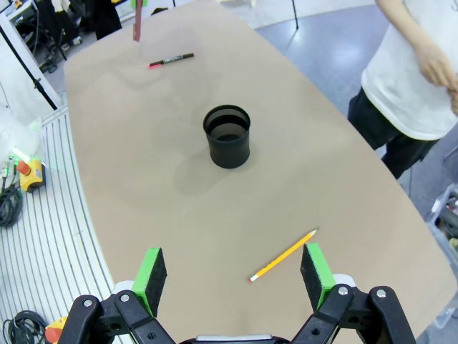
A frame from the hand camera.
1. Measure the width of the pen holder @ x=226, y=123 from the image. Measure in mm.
About 72 mm
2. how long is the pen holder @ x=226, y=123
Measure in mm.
About 121 mm
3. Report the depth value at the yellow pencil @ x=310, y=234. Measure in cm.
About 44.7 cm
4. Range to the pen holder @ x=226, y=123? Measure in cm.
About 49.5 cm
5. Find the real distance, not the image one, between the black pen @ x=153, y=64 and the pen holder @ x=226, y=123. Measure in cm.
About 33.8 cm
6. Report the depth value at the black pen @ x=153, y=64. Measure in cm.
About 65.9 cm
